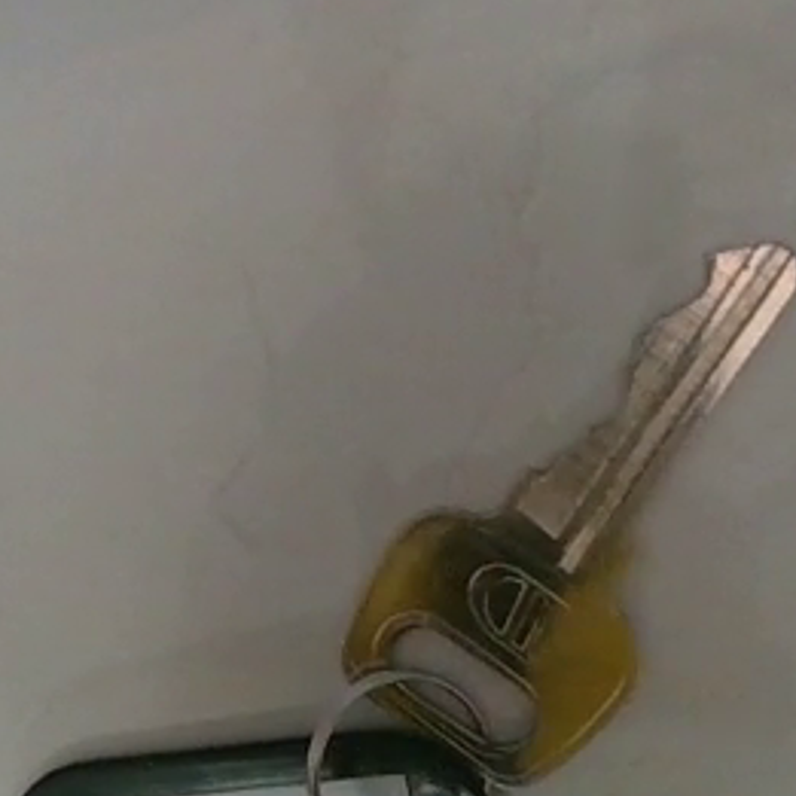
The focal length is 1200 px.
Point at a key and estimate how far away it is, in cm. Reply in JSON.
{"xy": [492, 602], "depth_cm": 10.8}
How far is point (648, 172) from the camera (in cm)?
10.2
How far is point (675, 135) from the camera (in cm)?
10.1
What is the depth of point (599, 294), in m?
0.104
